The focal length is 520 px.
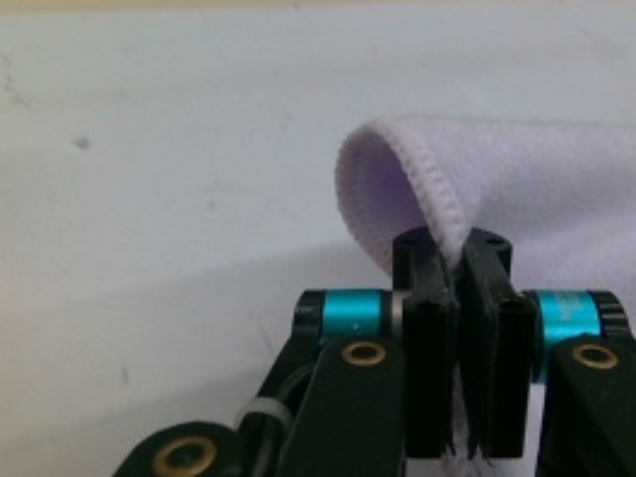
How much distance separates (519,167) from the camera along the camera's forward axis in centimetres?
13.8

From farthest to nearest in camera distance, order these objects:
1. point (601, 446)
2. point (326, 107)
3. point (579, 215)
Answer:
point (326, 107) → point (579, 215) → point (601, 446)

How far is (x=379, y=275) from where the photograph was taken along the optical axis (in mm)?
196

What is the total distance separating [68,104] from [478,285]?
20.8cm

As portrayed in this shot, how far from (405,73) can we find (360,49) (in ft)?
0.10

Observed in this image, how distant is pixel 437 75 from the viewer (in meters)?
0.28

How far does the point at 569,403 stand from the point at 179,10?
11.18 inches

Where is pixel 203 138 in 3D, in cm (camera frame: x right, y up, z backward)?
(-4.7, 4.2, -23.0)

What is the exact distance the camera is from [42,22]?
0.868 ft

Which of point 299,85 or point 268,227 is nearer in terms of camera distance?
point 268,227

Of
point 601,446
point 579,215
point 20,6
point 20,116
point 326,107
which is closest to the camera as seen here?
point 601,446

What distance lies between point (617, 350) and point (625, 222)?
12.6cm

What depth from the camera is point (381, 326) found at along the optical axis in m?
0.08

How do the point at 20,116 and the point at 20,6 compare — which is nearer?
the point at 20,116

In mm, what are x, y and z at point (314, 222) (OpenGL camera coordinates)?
(-1, 6, -209)

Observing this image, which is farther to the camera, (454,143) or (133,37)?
(133,37)

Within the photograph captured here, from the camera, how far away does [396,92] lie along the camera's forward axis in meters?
0.27

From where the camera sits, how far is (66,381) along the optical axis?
0.16m

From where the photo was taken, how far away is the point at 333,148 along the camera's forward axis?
0.24 meters

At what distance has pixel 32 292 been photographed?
180 millimetres

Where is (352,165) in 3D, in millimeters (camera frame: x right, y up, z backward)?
(10, 20, -146)

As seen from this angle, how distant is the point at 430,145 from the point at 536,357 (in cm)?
5.9

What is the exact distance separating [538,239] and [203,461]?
0.12 meters
